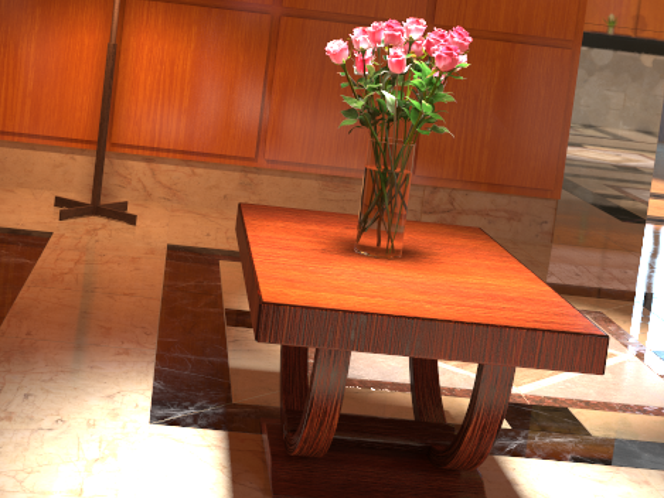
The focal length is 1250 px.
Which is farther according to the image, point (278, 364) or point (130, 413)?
point (278, 364)

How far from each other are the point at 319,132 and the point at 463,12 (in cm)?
98

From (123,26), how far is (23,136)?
773mm

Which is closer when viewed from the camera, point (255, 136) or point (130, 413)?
point (130, 413)

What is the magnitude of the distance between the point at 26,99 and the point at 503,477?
3.87 metres

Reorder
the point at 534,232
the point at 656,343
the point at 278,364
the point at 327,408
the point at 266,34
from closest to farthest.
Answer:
the point at 327,408, the point at 278,364, the point at 656,343, the point at 266,34, the point at 534,232

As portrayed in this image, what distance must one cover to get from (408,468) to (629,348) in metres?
1.89

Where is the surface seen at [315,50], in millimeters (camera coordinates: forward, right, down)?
(6441, -87, -1028)

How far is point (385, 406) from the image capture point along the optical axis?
3735 millimetres

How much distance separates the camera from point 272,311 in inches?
100

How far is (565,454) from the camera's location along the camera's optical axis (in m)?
3.53

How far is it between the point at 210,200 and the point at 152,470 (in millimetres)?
3653

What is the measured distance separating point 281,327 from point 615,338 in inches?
104

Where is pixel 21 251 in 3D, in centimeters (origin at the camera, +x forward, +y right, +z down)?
(507, -126, 1)

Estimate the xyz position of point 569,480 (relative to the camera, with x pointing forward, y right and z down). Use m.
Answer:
(3.35, 0.61, 0.59)

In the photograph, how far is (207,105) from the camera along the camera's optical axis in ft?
21.1

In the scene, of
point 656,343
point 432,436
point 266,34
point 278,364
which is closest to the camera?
point 432,436

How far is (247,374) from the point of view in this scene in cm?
386

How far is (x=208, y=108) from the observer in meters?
6.44

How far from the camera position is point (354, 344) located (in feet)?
8.46

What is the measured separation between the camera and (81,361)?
377cm

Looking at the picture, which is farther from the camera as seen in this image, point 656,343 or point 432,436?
point 656,343

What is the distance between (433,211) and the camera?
6.74m
